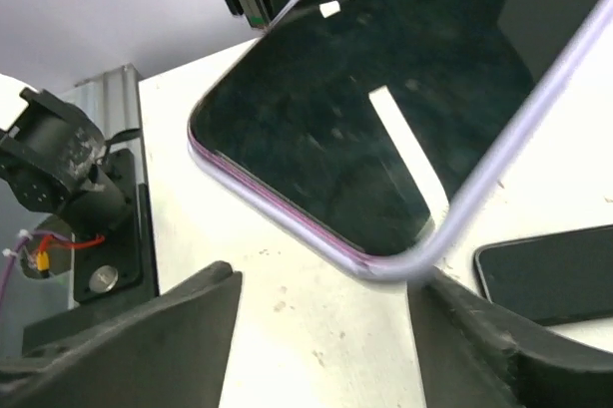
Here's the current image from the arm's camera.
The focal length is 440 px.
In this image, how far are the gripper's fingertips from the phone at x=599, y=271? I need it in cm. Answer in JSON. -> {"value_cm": 29.0}
